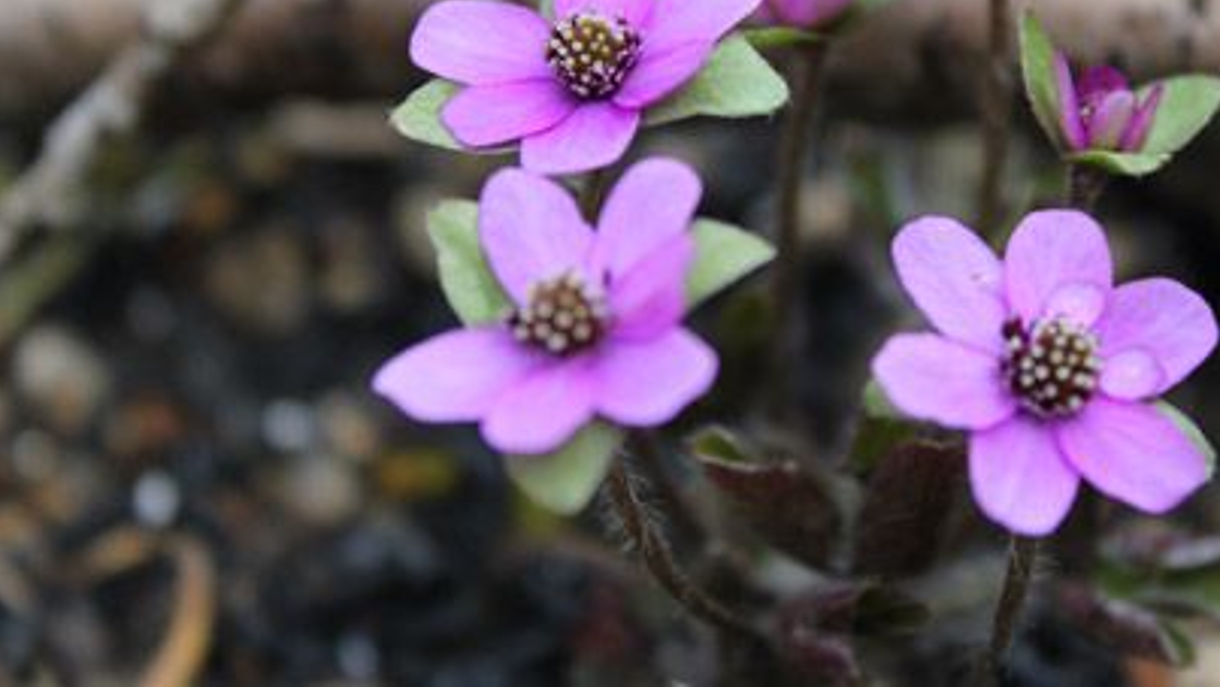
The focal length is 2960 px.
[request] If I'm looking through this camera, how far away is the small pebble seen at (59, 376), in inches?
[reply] 9.4
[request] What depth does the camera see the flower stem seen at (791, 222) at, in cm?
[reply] 19.5
